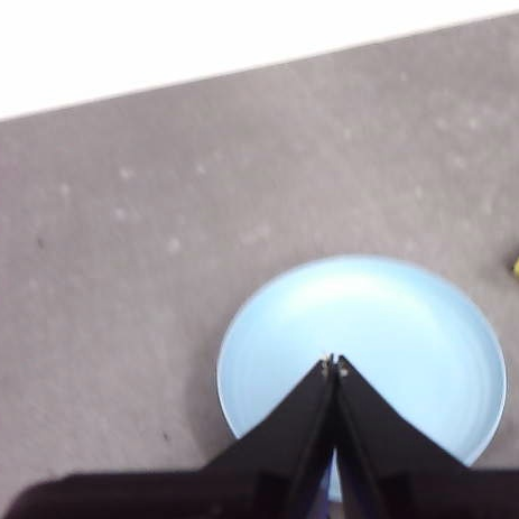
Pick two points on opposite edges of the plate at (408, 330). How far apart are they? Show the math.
Actual size ≈ 20.1 cm
Edge pixels: (224, 336), (504, 370)
Size in the image = √((504 - 224)² + (370 - 336)²) = 282 px
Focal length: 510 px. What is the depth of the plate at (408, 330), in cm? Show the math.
Depth = focal length · actual size / size in the image = 510 · 20.1 / 282 = 36.4 cm
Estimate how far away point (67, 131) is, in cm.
63.1
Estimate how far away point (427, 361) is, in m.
0.379
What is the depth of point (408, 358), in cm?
38.2
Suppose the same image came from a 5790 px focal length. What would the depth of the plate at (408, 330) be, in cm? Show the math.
Depth = focal length · actual size / size in the image = 5790 · 20.1 / 282 = 412.7 cm
